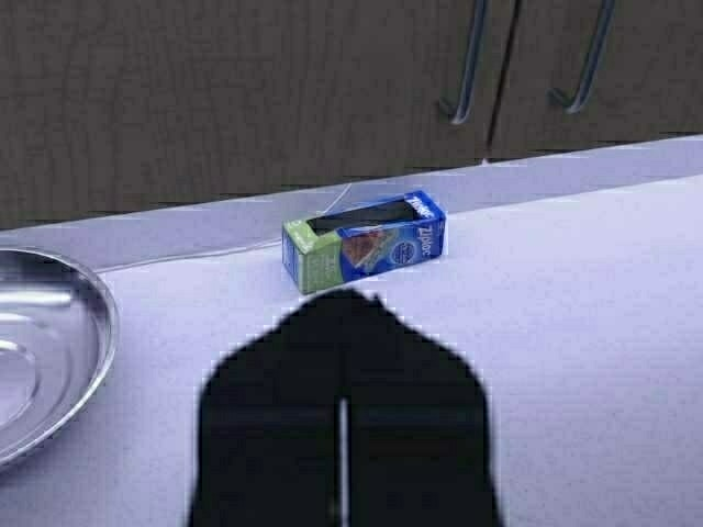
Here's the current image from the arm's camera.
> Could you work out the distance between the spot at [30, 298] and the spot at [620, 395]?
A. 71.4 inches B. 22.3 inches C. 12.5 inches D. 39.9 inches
B.
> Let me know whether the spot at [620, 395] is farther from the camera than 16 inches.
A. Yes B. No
A.
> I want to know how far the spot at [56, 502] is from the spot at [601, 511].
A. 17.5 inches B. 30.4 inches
A.
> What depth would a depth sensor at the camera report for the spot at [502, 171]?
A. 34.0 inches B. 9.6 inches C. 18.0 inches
A.
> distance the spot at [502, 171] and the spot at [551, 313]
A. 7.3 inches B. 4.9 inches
A.
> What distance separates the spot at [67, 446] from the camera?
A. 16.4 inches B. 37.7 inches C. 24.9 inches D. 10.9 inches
C.
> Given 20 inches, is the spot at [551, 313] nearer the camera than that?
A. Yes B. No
B.
